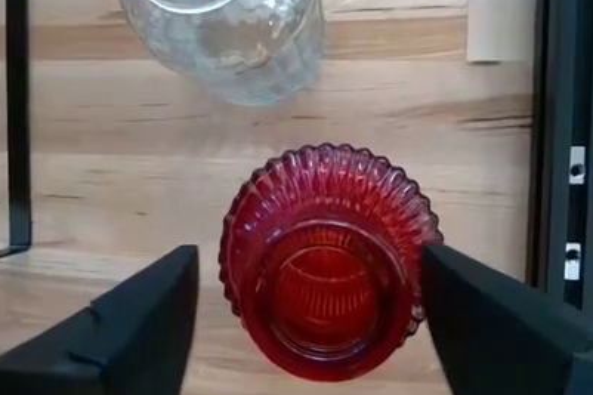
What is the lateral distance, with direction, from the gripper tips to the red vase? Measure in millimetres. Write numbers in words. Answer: three millimetres to the right
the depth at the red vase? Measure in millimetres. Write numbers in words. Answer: one hundred millimetres
